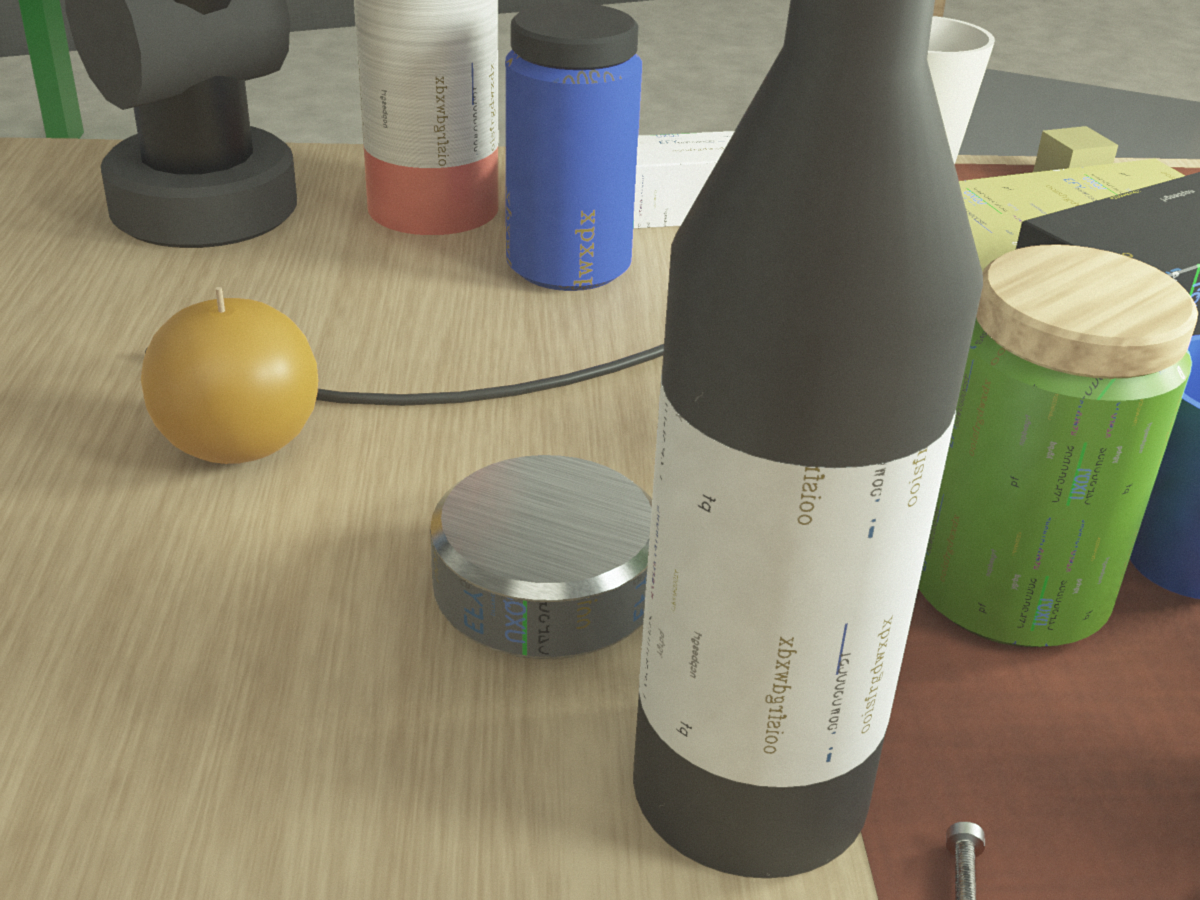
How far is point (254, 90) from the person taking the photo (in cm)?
298.0

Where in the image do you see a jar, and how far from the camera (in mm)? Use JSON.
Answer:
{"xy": [571, 144], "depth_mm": 662}

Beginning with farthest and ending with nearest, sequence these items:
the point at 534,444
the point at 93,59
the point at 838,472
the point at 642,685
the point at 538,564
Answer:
the point at 93,59
the point at 534,444
the point at 538,564
the point at 642,685
the point at 838,472

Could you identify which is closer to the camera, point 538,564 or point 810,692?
point 810,692

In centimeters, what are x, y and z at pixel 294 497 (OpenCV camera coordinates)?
(-12.5, 1.9, 55.6)

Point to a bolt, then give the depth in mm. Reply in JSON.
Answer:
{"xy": [965, 855], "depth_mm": 406}

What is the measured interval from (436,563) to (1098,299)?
24.2 cm

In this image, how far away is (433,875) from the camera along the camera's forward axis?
1.325 feet

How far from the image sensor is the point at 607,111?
25.88 inches

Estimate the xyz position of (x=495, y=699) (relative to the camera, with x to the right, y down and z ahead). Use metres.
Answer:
(-0.036, 0.085, 0.465)

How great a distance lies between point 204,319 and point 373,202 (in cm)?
24.4

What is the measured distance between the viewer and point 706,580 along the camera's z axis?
0.353 m

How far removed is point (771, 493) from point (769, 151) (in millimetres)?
81

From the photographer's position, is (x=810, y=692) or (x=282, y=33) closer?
(x=810, y=692)

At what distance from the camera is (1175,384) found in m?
0.437

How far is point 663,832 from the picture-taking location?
41.6 centimetres

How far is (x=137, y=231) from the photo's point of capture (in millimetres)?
736

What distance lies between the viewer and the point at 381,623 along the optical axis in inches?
19.48

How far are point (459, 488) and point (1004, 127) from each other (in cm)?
135.0
